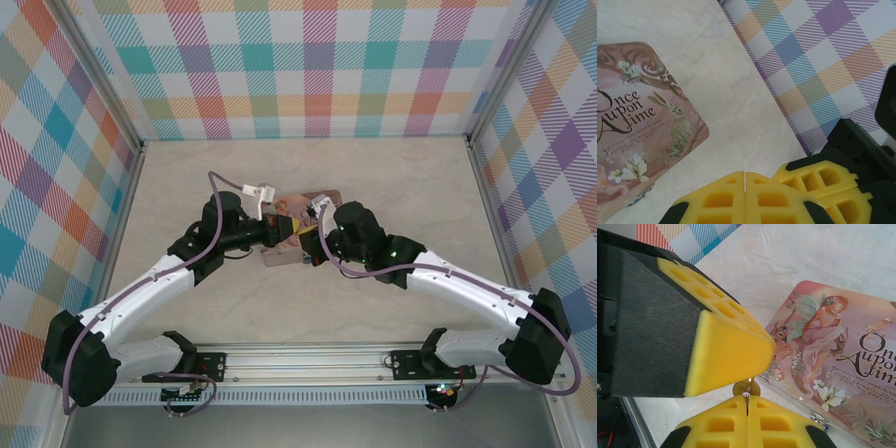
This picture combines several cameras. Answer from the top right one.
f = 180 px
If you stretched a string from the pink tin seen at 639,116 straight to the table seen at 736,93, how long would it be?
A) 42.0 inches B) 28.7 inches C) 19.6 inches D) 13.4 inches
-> D) 13.4 inches
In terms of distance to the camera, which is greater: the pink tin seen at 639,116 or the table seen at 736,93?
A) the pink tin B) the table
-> B) the table
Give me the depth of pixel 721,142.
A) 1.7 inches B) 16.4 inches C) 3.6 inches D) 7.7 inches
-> B) 16.4 inches
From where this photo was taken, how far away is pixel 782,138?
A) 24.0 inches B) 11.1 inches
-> A) 24.0 inches
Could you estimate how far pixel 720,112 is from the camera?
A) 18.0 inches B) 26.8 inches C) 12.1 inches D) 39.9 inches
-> A) 18.0 inches
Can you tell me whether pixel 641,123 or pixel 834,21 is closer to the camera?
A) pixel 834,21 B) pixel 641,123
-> B) pixel 641,123
